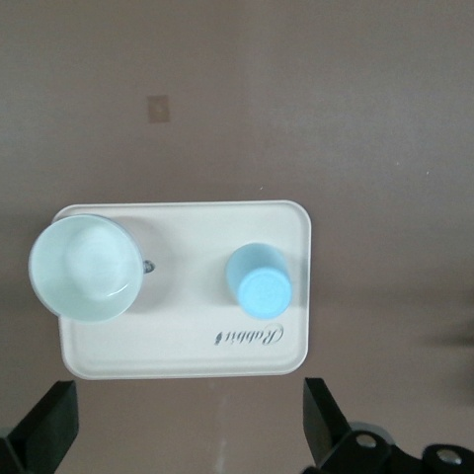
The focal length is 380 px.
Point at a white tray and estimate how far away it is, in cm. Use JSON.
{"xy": [186, 328], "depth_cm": 48.0}
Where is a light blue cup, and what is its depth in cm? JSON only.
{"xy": [258, 278], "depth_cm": 38.7}
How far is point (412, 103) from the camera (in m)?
0.438
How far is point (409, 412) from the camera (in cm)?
51.1
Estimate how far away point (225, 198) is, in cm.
45.3
